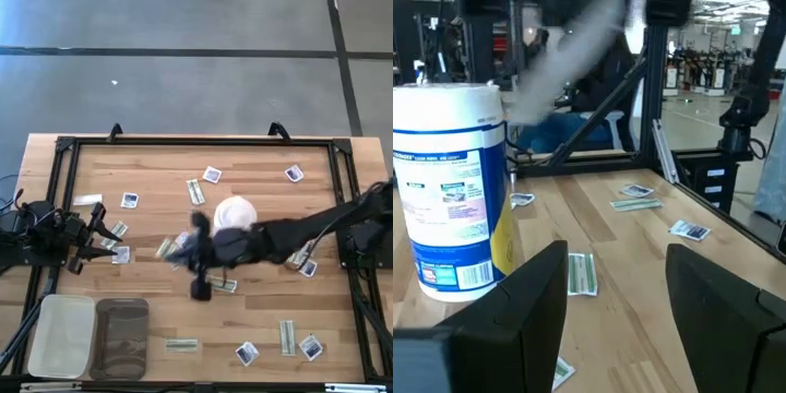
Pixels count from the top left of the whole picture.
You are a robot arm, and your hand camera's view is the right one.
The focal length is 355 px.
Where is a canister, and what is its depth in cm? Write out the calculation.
Pixel: (450, 186)
Opposite edges: (400, 198), (508, 185)
Size in the image = √((508 - 400)² + (198 - 185)²) = 109 px
Physical size ≈ 10.3 cm
Distance = focal length · physical size / size in the image = 355 · 10.3 / 109 = 33.5 cm
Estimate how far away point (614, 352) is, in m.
0.33
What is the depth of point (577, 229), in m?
0.55
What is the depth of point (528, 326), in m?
0.06
